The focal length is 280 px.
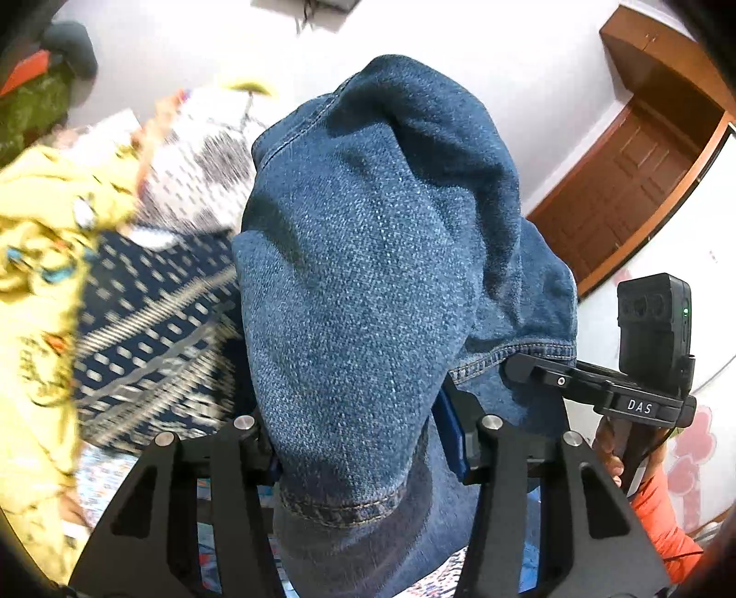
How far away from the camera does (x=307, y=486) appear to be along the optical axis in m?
0.07

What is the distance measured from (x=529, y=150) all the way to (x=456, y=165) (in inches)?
79.35

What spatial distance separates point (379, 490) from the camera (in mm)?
77

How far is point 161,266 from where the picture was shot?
266mm

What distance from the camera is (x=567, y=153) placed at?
61.92 inches

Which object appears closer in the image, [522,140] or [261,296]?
[261,296]

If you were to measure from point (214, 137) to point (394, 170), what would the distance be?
16.00 inches

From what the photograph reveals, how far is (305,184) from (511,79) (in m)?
1.71

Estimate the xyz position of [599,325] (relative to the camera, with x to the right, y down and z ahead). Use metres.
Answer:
(1.077, 0.132, 0.994)

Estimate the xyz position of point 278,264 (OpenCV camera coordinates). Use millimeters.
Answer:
(-32, -12, 97)

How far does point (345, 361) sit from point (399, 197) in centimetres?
5.7

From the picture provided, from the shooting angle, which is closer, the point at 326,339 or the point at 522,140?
the point at 326,339

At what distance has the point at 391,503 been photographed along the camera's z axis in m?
0.07

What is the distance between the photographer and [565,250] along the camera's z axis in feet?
5.34

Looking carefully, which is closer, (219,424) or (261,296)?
(261,296)

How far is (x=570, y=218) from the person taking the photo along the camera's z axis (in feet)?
5.27

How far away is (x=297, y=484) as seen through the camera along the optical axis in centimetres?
7.6

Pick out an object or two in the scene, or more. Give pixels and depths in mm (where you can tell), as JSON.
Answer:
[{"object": "yellow printed garment", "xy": [40, 284]}, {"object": "black-and-white patterned cloth", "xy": [197, 180], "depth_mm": 333}, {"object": "wooden door", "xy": [635, 184]}]
